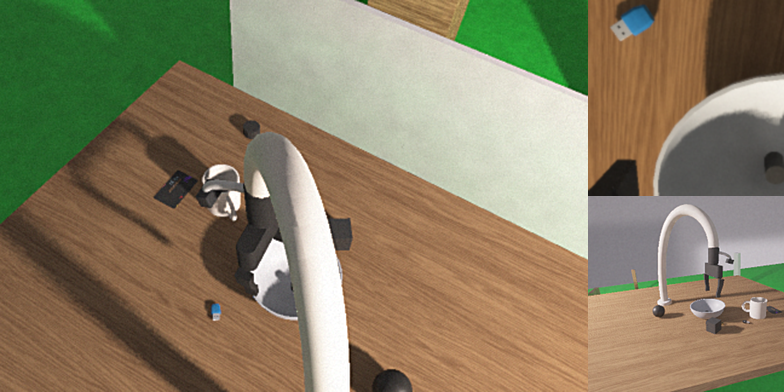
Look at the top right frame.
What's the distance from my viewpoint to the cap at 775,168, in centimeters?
24.2cm

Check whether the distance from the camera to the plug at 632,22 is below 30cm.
yes

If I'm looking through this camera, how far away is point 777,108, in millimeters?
247mm

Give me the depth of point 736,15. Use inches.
9.2in

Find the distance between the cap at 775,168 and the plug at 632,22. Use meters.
0.149m

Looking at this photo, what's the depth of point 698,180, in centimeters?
26.5cm

